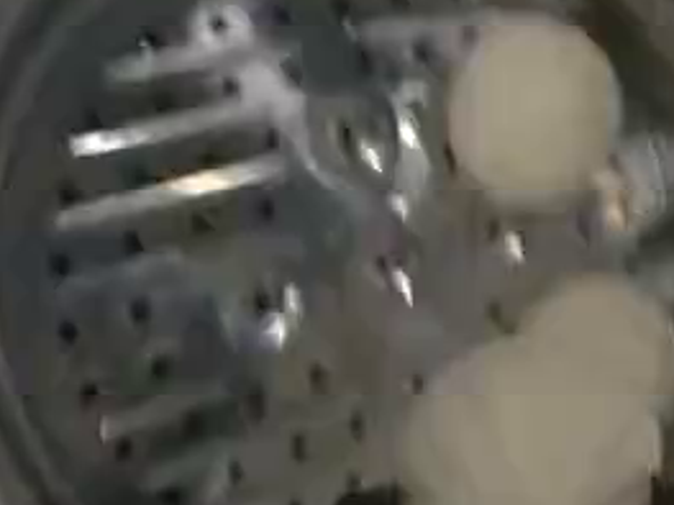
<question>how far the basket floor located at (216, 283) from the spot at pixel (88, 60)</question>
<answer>It comes to 9.0 centimetres.</answer>
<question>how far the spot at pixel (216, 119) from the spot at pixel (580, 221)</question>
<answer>It comes to 15.9 centimetres.</answer>
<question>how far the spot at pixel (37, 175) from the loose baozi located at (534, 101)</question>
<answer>It comes to 17.8 centimetres.</answer>
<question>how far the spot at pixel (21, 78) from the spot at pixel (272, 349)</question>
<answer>It comes to 12.7 centimetres.</answer>
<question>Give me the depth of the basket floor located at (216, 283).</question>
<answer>Looks like 32.7 centimetres.</answer>
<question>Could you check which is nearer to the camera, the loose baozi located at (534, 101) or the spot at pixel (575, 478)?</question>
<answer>That's the spot at pixel (575, 478).</answer>
